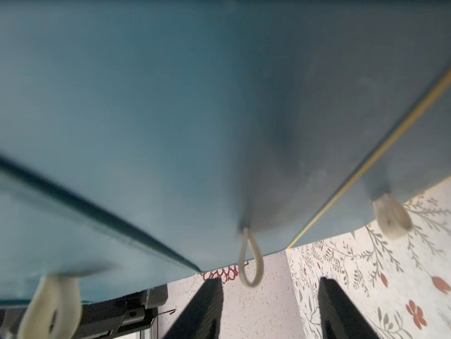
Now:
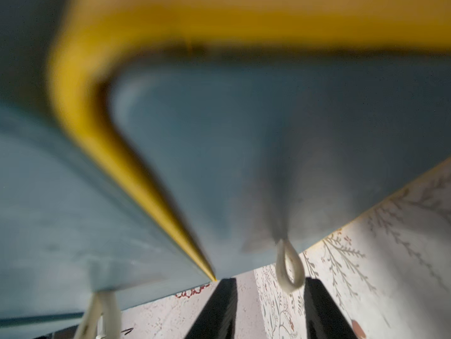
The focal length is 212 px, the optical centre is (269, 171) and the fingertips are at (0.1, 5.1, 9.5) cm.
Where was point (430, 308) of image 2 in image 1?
out of view
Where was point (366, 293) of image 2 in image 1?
out of view
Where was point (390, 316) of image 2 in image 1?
out of view
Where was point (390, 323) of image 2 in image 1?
out of view
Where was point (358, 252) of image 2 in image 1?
[447, 210]
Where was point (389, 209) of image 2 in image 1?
out of view
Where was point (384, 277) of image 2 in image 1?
out of view
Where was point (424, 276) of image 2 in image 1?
out of view
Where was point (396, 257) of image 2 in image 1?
out of view
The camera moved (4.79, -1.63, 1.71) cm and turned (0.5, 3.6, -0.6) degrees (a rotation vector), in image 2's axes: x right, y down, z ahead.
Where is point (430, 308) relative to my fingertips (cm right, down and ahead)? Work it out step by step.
In image 1: out of view, so can't triangulate
Estimated depth ≈ 7.6 cm
Right of the camera ≈ 5.8 cm
Down from the camera ≈ 4.6 cm
Offset = (right, down, depth) - fingertips = (5.8, 4.6, 7.6) - (0.1, 5.1, 9.5) = (5.7, -0.5, -1.9) cm
Between the fingers? no
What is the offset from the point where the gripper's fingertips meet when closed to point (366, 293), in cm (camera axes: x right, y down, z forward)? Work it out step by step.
In image 1: out of view, so can't triangulate
Estimated depth ≈ 11.0 cm
Right of the camera ≈ 5.0 cm
Down from the camera ≈ 5.9 cm
Offset = (right, down, depth) - fingertips = (5.0, 5.9, 11.0) - (0.1, 5.1, 9.5) = (4.9, 0.8, 1.5) cm
Between the fingers? maybe
